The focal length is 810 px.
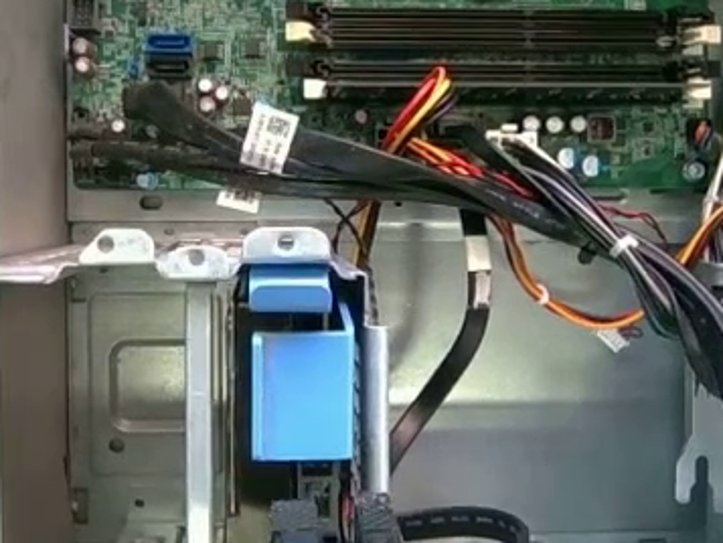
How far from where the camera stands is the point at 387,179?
23.4 centimetres

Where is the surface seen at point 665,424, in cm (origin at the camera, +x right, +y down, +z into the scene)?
(12.4, 6.2, 34.6)

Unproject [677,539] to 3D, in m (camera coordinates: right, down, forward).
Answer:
(0.128, 0.109, 0.347)

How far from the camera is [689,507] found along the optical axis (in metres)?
0.35

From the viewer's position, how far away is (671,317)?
0.25 meters

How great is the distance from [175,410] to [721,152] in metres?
0.23

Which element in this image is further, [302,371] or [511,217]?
[511,217]

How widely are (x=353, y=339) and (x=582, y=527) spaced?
0.715 feet

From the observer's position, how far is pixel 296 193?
23.9 centimetres

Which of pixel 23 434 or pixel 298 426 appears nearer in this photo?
pixel 298 426

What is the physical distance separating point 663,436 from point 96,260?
10.54 inches

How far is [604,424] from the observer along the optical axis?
1.124 feet

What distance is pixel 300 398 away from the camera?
16.5 centimetres

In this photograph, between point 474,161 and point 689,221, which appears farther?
point 689,221

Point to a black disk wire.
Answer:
[448, 365]

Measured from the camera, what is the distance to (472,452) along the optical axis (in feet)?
1.10

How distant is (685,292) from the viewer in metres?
0.25

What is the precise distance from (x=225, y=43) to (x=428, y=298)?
12.8 centimetres
